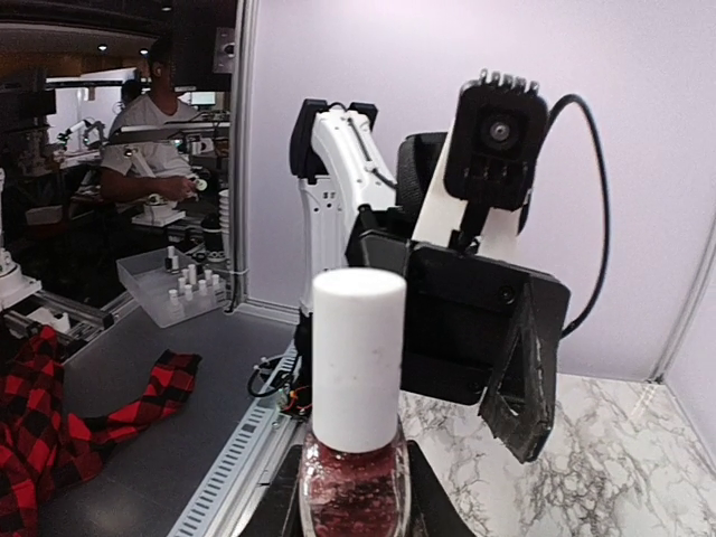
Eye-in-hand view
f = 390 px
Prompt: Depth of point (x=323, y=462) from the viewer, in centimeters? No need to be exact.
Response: Maybe 6 centimeters.

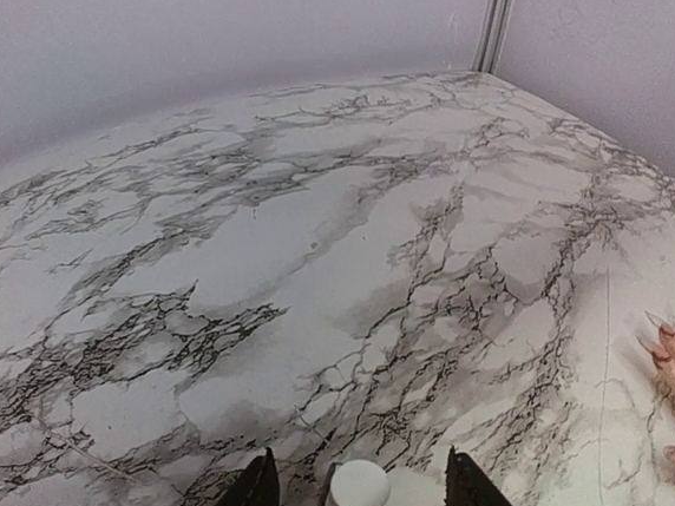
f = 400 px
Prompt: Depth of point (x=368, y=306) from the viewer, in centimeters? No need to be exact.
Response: Maybe 22 centimeters.

